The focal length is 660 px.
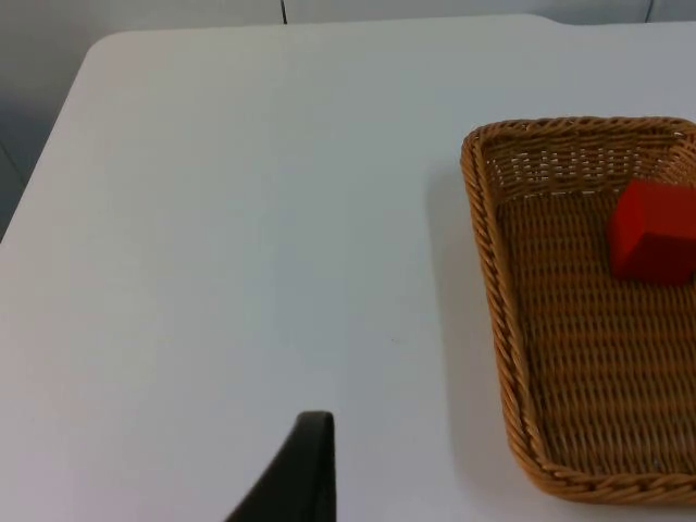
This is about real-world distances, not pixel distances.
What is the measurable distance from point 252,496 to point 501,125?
1.487 feet

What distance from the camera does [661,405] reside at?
0.420 metres

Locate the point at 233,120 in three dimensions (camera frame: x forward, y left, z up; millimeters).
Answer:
(648, 116, 149)

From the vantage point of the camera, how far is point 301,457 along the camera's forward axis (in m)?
0.124

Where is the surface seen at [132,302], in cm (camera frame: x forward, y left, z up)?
(50.7, 16.7, -2.2)

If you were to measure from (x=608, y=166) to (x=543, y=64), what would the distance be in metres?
0.196

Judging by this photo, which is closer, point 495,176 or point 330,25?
point 495,176

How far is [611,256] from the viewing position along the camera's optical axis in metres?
0.489

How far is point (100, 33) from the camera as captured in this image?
29.98 inches

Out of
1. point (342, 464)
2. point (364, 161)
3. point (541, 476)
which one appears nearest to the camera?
point (541, 476)

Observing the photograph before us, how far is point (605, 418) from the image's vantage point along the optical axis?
416mm

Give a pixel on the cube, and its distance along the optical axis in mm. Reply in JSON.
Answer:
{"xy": [653, 231], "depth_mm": 440}

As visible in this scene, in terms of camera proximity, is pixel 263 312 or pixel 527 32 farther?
pixel 527 32

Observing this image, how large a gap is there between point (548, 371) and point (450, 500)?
0.107m

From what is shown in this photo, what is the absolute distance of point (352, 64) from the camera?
2.300ft

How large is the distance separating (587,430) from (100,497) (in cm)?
30.0

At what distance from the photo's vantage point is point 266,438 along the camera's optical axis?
43.1 cm

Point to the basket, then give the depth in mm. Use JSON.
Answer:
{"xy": [495, 273], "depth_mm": 428}

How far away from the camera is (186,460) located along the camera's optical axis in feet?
1.391
